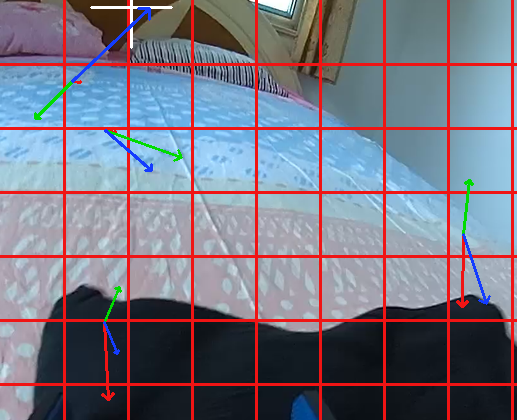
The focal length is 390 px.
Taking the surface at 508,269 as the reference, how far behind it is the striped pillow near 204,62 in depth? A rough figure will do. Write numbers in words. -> ninety centimetres
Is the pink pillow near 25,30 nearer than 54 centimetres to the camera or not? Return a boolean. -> false
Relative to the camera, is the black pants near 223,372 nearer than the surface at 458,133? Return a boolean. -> true
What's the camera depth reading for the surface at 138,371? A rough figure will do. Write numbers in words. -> thirteen centimetres
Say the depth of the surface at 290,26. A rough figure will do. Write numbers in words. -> one hundred ninety-two centimetres
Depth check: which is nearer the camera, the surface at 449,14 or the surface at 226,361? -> the surface at 226,361
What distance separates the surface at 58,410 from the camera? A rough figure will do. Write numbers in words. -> nine centimetres
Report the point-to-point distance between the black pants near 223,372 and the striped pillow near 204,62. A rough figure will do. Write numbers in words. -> one hundred fifty centimetres
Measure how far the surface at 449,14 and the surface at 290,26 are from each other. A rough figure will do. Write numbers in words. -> ninety-three centimetres
